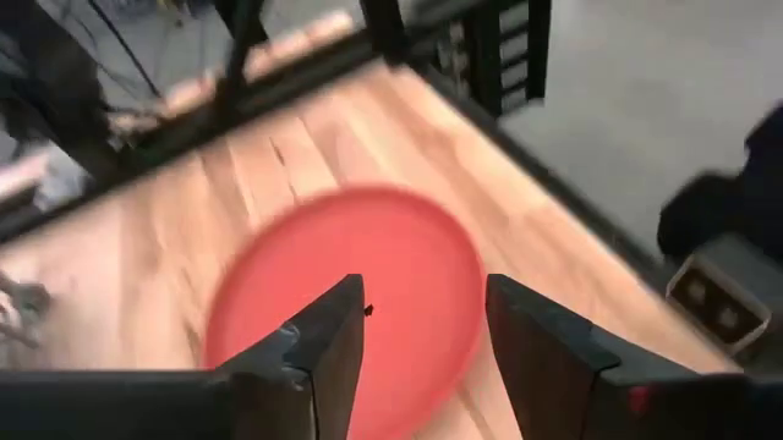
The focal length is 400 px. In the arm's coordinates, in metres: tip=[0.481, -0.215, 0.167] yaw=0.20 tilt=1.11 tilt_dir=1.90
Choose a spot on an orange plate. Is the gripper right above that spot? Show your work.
Orange plate: at (376, 232)
Going straight down, the gripper lands: below the picture
Offset right in the picture: about -0.066 m
Offset up in the picture: about 0.163 m
Picture right, in the arm's axes = (cos(yaw), sin(yaw)) = (cos(0.20), sin(0.20)) = (0.980, 0.199)
Picture up, in the arm's axes = (-sin(yaw), cos(yaw)) = (-0.199, 0.980)
Move = offset right * picture right + offset up * picture up = -0.066 * (0.980, 0.199) + 0.163 * (-0.199, 0.980) = (-0.097, 0.147) m
Goal = tip + move = (0.481, -0.215) + (-0.097, 0.147) = (0.384, -0.068) m
Length of the move = sqrt((-0.097)^2 + 0.147^2) = 0.176 m
Lined up (within 0.02 m)? 0.176 >= 0.02, so no
